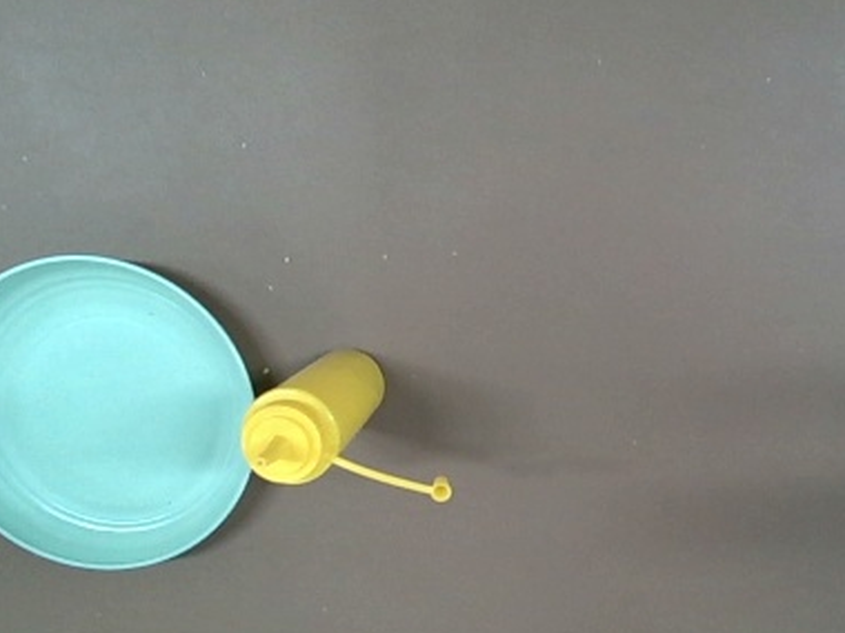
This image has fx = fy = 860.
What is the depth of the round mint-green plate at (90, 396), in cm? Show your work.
True size ≈ 19.5 cm
Opposite edges: (80, 565), (97, 259)
Size in the image = √((97 − 80)² + (565 − 259)²) = 306 px
Depth = focal length × true size ÷ size in the image = 860 × 19.5 ÷ 306 = 54.8 cm
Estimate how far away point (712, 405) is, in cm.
56.1
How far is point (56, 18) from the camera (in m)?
0.500
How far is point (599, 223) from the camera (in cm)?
53.5
